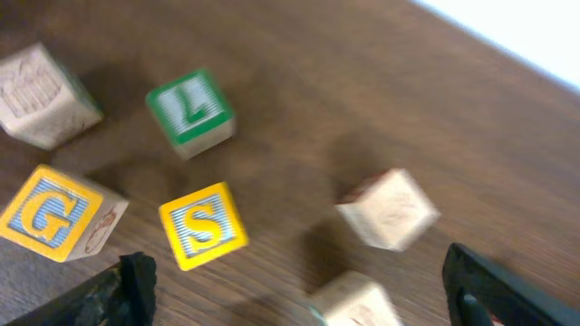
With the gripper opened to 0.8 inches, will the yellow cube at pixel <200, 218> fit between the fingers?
Nope.
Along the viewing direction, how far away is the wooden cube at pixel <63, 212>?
The depth is 12.3 centimetres.
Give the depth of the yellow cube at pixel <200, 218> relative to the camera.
About 13.2 centimetres from the camera.
